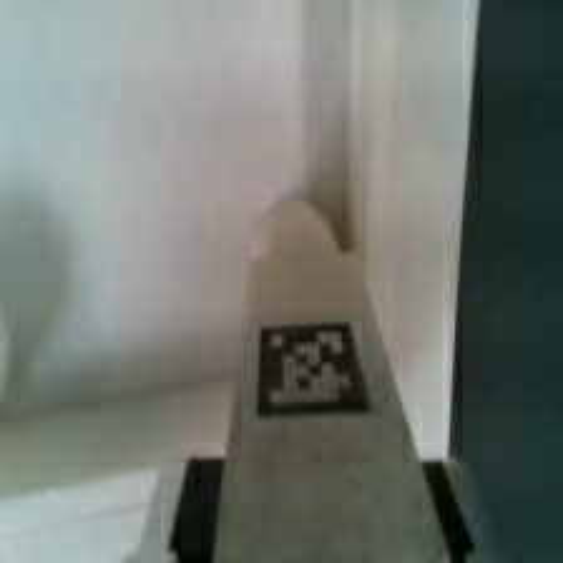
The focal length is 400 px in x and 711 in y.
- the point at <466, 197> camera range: 14.2 cm
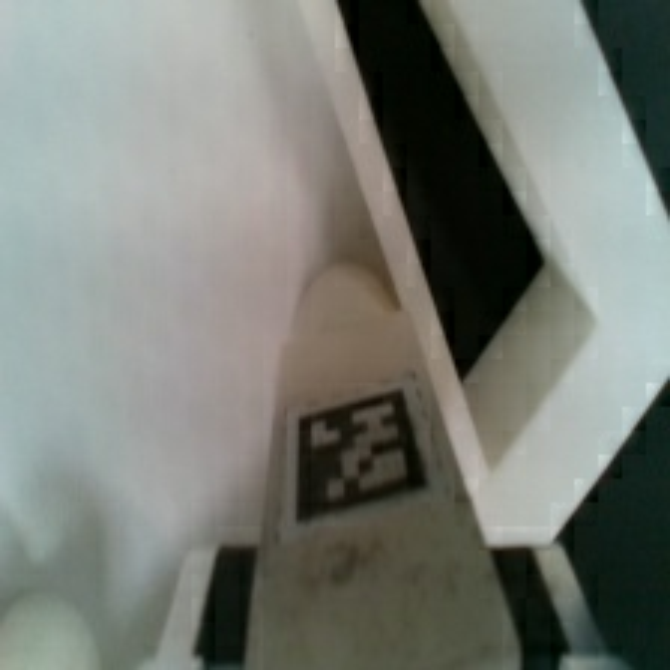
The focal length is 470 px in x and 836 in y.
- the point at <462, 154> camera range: 12.8 cm
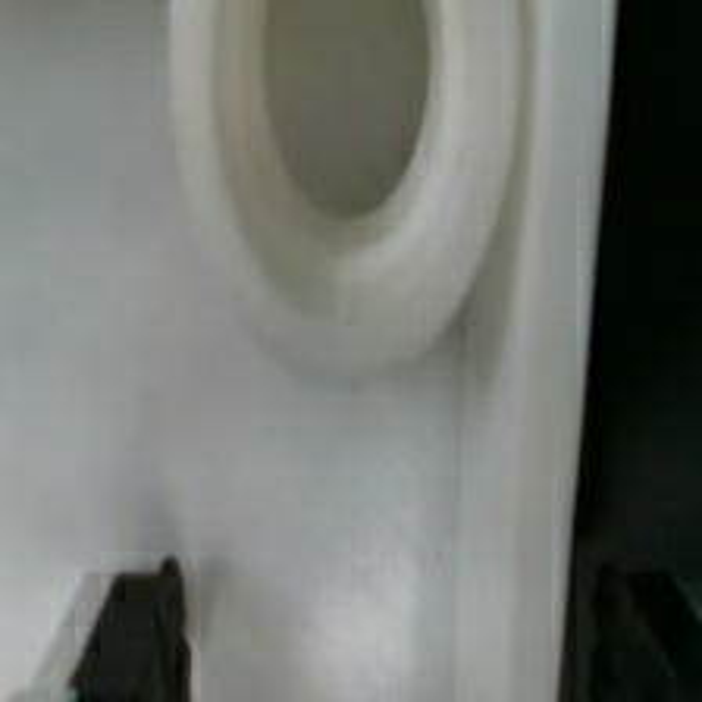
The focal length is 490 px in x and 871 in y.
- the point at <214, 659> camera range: 10.5 cm
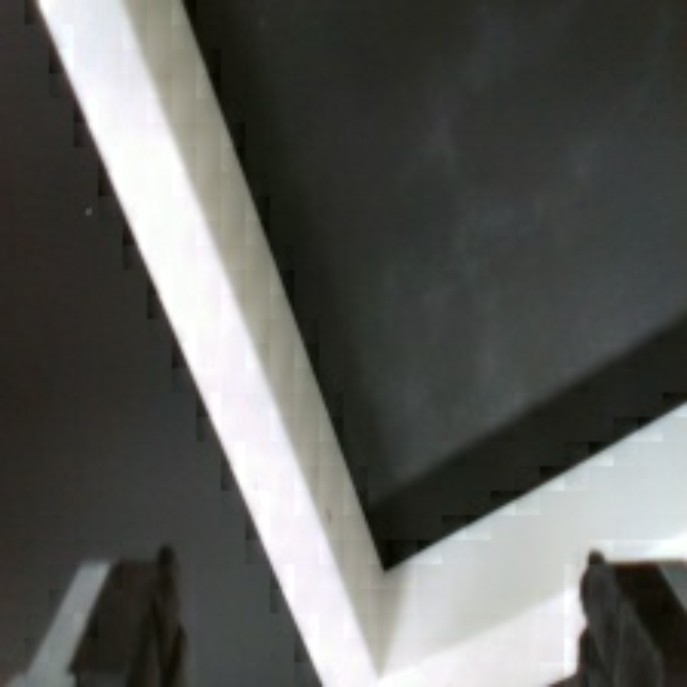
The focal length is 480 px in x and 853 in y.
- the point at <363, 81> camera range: 14.5 cm
